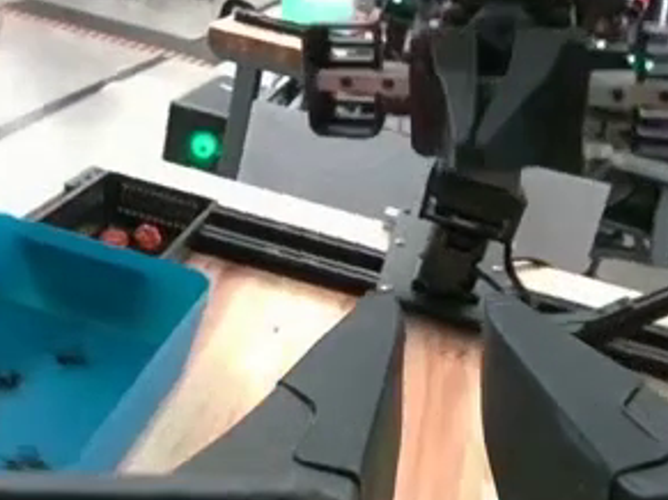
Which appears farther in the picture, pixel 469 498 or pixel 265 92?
pixel 265 92

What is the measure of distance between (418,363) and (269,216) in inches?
9.80

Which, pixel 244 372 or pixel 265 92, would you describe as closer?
pixel 244 372

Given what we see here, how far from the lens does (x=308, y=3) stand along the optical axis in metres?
1.955

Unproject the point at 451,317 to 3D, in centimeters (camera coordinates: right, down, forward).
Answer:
(10.7, 6.1, 67.7)

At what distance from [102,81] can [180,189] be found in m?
3.265

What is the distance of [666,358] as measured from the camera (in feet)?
2.225

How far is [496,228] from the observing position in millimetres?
661

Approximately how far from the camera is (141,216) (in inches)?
28.31

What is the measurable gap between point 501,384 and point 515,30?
0.249 meters

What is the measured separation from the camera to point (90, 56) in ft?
13.488

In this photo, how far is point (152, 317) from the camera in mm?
567

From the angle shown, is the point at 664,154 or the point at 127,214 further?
the point at 127,214

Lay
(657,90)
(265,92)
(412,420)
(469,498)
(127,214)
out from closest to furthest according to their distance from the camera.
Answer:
(657,90)
(469,498)
(412,420)
(127,214)
(265,92)

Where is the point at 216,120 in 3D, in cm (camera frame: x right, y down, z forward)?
(-32.8, -36.8, 210.2)

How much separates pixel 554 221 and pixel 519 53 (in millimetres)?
1376

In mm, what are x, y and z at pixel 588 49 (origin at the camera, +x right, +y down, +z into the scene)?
(107, -84, 301)

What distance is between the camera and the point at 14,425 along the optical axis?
474 mm

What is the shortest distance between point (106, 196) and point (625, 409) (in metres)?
0.690

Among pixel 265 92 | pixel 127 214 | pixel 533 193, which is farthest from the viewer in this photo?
pixel 265 92

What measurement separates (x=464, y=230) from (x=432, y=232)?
0.099ft

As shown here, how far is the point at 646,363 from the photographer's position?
0.676 m

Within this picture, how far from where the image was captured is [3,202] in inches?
98.40
